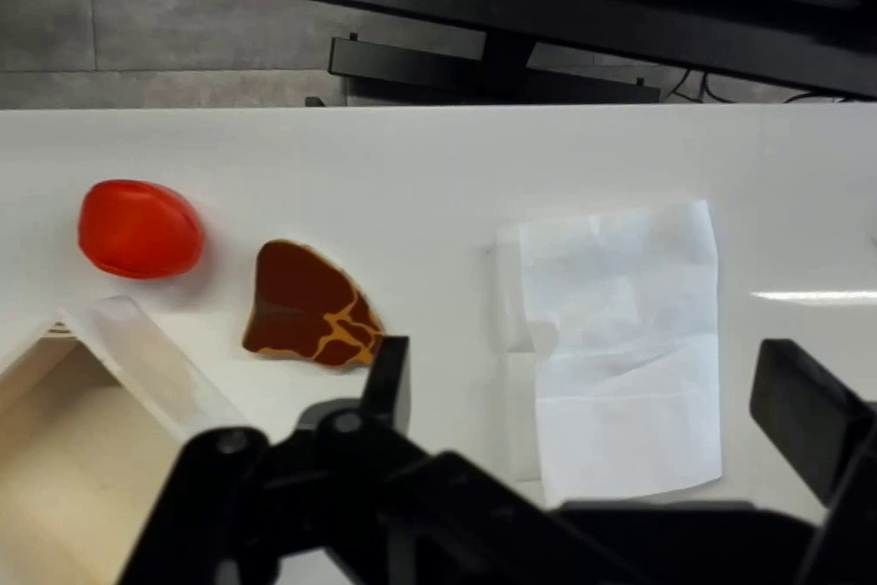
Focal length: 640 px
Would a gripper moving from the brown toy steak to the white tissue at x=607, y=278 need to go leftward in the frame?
no
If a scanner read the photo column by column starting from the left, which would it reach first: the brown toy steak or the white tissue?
the brown toy steak
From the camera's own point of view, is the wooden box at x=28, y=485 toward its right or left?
left
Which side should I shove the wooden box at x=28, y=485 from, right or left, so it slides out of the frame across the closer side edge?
right
